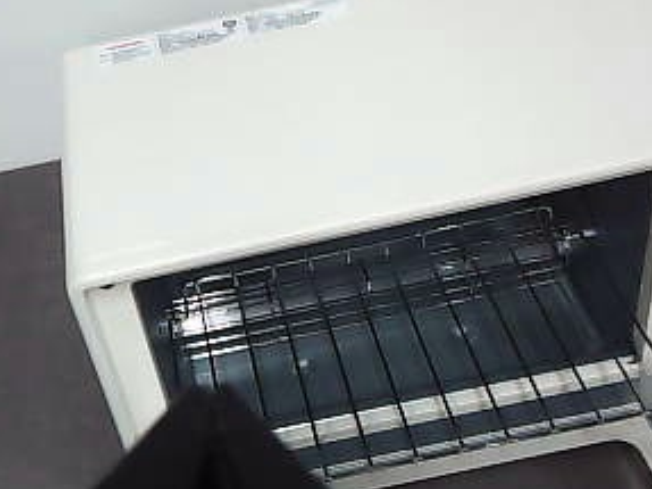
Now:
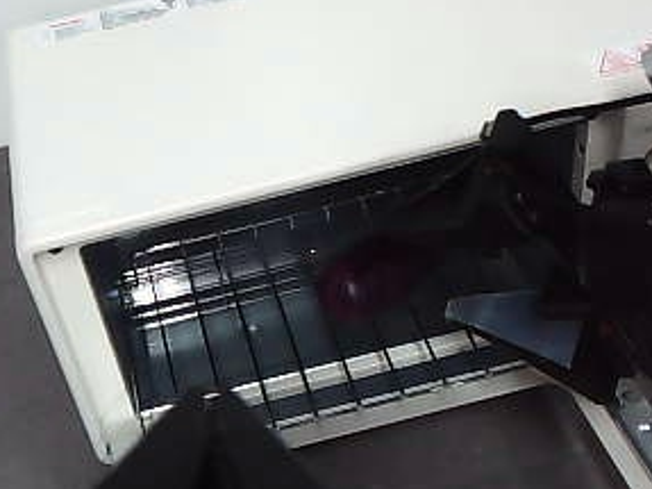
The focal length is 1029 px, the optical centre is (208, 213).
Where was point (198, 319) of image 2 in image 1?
[249, 352]
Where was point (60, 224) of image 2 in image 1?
[113, 260]
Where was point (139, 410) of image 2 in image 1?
hidden
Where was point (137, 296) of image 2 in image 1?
[186, 326]
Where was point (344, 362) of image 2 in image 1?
[399, 406]
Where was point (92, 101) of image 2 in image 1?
[148, 129]
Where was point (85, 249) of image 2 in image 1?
[137, 284]
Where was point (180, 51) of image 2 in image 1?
[240, 79]
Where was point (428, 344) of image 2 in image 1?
[489, 391]
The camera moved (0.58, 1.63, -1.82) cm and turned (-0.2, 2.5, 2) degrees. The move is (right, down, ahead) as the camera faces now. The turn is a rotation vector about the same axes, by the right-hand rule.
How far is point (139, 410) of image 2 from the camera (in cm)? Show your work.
Same point in image 1: hidden, so can't triangulate
Depth by eye ≈ 58.5 cm
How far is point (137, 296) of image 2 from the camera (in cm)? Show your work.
Same point in image 1: (186, 326)
Lens distortion: small
Without the rotation = (186, 326) rotated by (0.2, -2.5, -2) degrees = (145, 324)
Parallax in y = 324 − 296 = 28 px
Pixels from centre = 324 − 213 = 111 px
Depth = (focal length × move down − pixels from centre × move ahead) / parallax = (1029 × 1.63 − 111 × (-1.82)) / 28 = (1677.27 − (-202.02)) / 28 = 1879.29 / 28 = 67.1 cm
